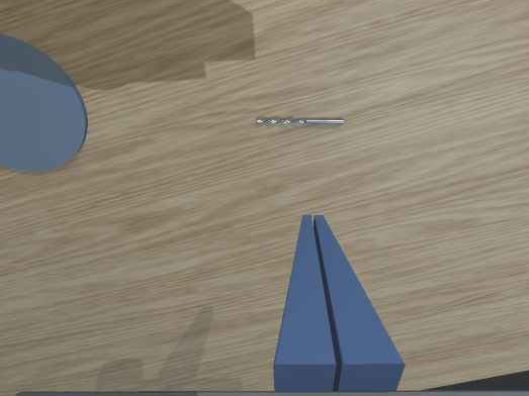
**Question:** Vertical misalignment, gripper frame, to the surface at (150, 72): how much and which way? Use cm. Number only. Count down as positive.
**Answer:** -2.6

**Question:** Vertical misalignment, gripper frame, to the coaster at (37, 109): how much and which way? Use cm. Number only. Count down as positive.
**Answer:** -0.3

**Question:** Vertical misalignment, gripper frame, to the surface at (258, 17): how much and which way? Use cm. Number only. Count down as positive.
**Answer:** -5.9

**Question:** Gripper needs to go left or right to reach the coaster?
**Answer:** left

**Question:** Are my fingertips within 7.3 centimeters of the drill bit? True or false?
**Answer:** false

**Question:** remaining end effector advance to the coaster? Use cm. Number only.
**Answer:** 10.7

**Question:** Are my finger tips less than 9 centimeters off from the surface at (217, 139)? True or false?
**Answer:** false

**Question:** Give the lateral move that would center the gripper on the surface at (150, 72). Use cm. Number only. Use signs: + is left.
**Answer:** +9.9

